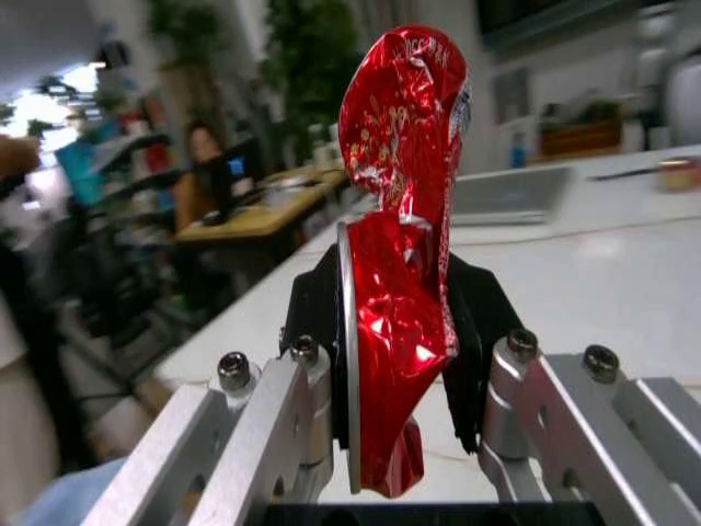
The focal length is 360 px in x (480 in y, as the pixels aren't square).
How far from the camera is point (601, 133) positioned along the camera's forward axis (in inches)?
72.30

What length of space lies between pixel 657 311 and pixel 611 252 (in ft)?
0.437

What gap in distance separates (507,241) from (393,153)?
2.016 ft

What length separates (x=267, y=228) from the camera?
5.261ft

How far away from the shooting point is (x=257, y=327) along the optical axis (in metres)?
0.764

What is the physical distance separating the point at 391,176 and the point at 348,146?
2.1 cm

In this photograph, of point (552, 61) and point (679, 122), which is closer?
point (679, 122)

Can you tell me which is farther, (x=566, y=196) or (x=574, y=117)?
(x=574, y=117)

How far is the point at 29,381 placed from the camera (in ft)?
3.496

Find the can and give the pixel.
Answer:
(399, 241)

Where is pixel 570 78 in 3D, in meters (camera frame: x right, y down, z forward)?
(1.344, -0.849, 2.126)

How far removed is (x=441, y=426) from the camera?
15.77 inches

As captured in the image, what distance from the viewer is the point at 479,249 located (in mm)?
679

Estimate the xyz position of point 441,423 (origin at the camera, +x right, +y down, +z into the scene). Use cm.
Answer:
(10.8, 13.4, 40.4)

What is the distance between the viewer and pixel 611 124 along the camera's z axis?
5.871 ft

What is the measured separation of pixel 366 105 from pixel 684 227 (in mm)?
618

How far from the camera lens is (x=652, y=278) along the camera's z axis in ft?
1.501

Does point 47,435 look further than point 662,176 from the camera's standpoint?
Yes
